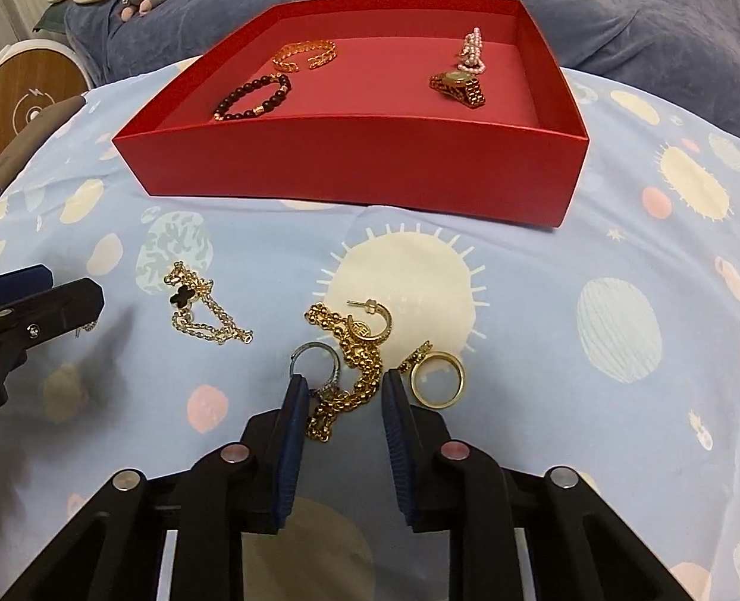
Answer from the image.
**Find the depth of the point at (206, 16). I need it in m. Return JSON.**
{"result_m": 0.628}

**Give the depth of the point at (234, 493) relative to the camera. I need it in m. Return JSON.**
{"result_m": 0.067}

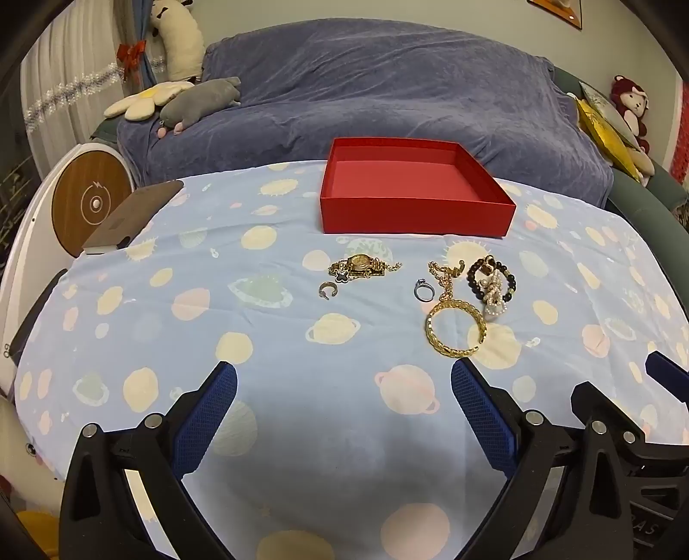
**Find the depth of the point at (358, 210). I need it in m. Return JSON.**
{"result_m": 0.291}

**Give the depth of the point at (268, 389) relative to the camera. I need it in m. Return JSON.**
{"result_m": 0.191}

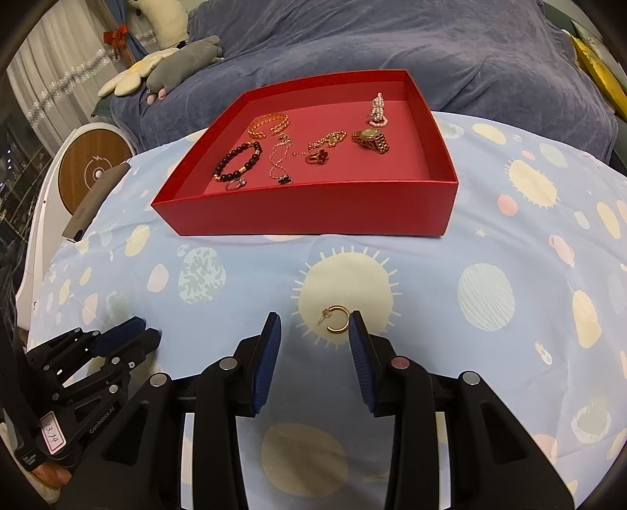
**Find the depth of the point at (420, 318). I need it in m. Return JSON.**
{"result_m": 0.132}

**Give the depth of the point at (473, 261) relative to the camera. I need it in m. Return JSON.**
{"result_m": 0.140}

